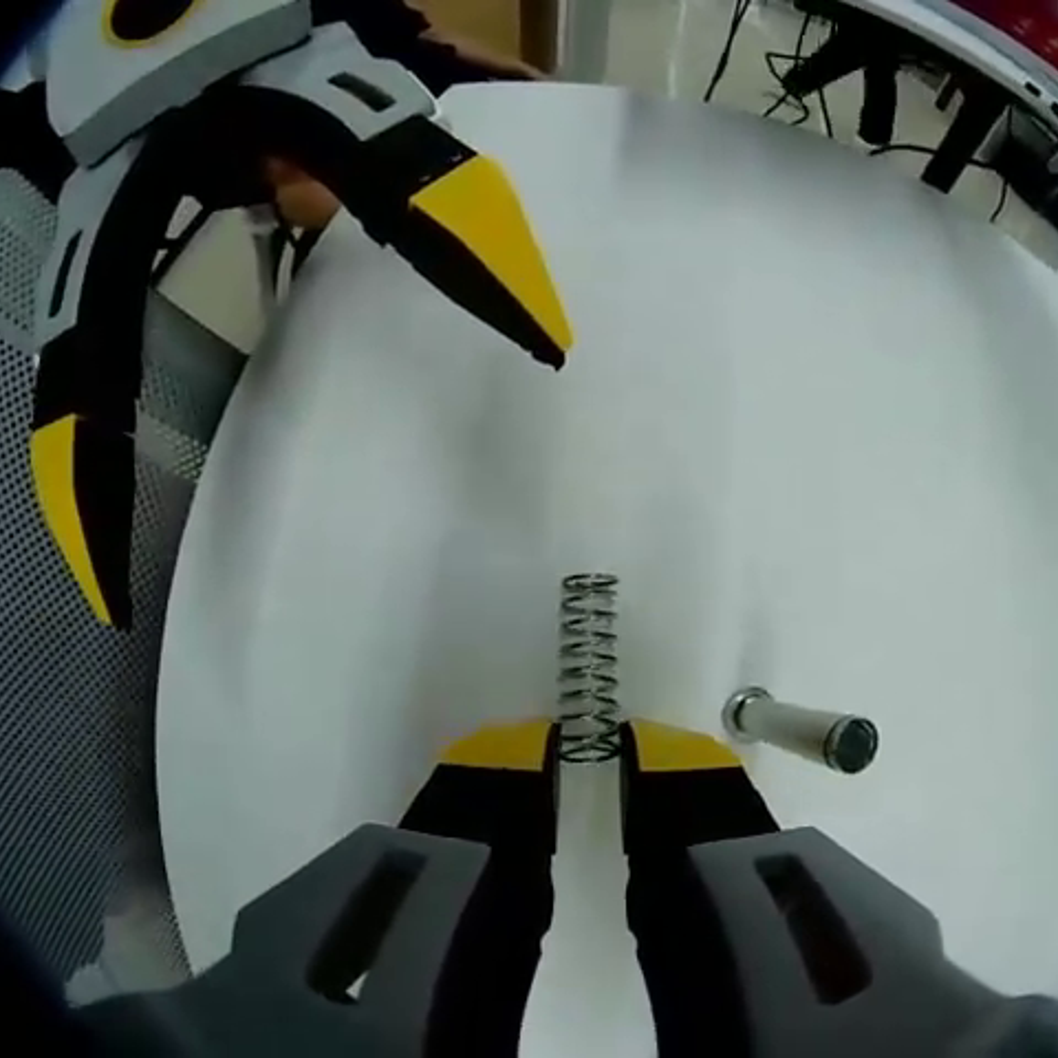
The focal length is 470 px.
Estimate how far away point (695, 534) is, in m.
0.135
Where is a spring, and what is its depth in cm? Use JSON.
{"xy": [587, 594], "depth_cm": 12.7}
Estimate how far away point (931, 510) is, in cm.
13.9
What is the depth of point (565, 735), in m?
0.116
